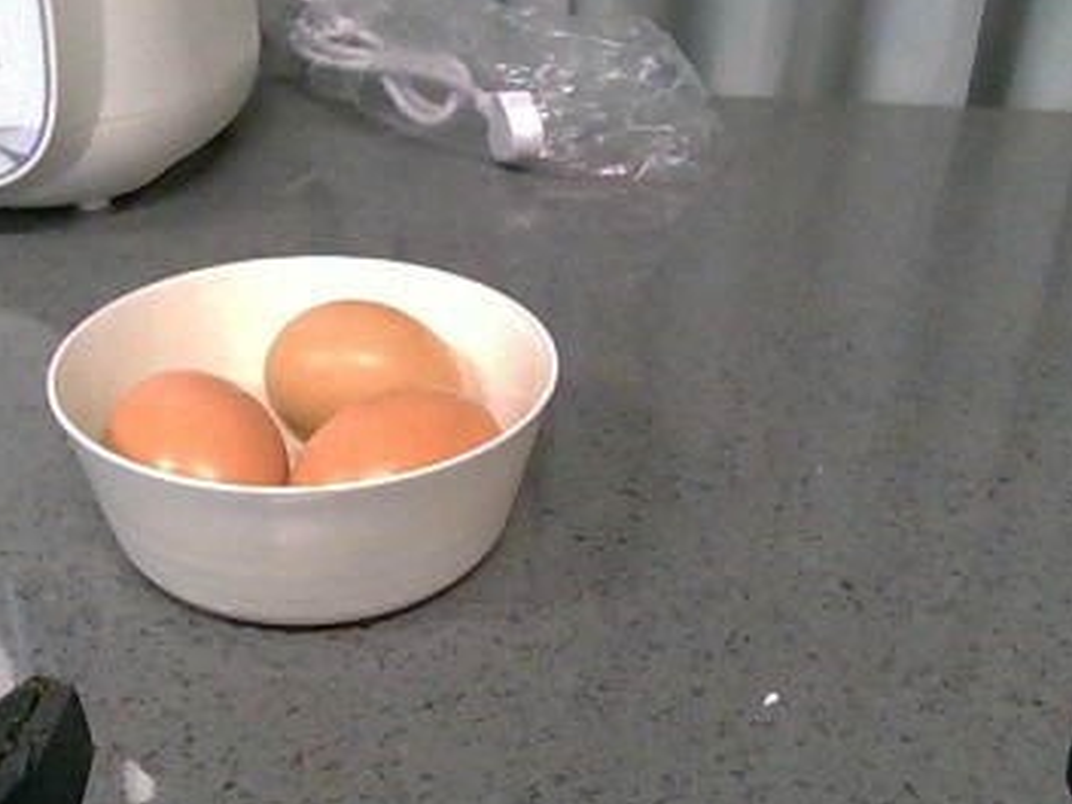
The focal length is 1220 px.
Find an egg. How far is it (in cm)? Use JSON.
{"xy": [184, 421], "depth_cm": 26.8}
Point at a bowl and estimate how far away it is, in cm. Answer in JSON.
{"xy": [257, 552], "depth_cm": 24.9}
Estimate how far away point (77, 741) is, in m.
0.101
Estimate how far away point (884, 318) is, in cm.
42.7
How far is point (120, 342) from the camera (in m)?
0.303
